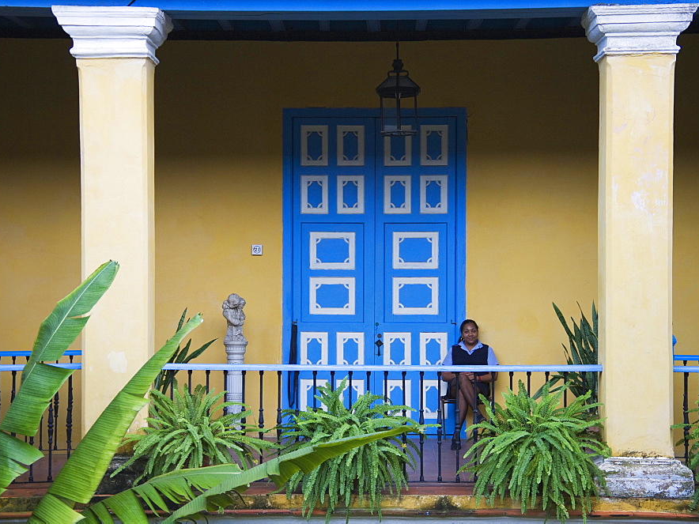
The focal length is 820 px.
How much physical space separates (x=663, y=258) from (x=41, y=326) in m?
3.98

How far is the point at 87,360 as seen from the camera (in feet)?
18.2

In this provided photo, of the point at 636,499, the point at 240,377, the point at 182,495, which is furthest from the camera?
the point at 240,377

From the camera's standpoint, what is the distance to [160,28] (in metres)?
5.70

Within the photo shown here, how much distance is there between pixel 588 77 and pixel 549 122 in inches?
21.3

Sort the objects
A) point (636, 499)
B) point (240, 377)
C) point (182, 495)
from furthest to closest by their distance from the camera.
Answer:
1. point (240, 377)
2. point (636, 499)
3. point (182, 495)

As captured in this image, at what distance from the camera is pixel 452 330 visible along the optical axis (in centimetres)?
762

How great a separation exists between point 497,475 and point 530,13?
3.14m

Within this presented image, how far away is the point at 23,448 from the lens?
3.36 meters

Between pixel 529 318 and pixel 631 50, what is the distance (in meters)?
2.83

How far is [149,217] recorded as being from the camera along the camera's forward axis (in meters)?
5.70

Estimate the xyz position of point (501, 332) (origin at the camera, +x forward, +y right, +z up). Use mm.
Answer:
(7586, 1404, -649)

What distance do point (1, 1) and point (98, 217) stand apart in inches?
62.4

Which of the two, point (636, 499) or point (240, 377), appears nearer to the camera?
point (636, 499)

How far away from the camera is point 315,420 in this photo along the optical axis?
5.44m

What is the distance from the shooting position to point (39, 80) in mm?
7596

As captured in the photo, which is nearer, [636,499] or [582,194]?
[636,499]

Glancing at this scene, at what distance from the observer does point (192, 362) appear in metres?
7.92

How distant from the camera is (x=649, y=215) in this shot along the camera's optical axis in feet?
18.2

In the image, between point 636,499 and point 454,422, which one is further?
point 454,422

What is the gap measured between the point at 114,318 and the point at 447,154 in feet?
11.5

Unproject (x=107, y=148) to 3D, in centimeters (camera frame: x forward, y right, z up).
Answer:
(560, -164, 77)

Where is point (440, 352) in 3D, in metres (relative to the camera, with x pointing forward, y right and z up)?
(7.64, 0.84, -0.84)
